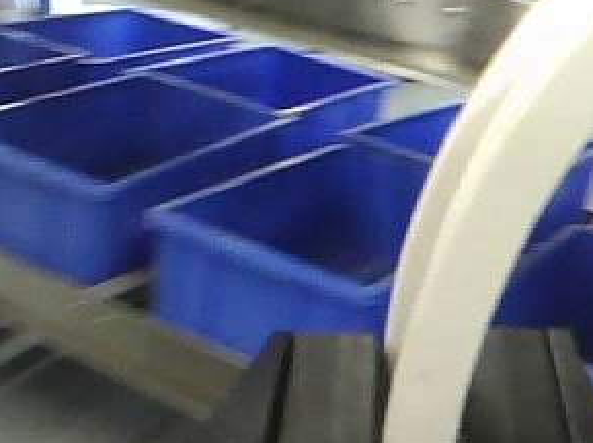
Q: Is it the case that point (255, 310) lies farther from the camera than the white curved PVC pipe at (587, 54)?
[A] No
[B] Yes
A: [B]
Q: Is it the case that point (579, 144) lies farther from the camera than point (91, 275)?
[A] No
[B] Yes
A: [A]
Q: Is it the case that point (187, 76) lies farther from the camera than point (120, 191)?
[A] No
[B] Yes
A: [B]
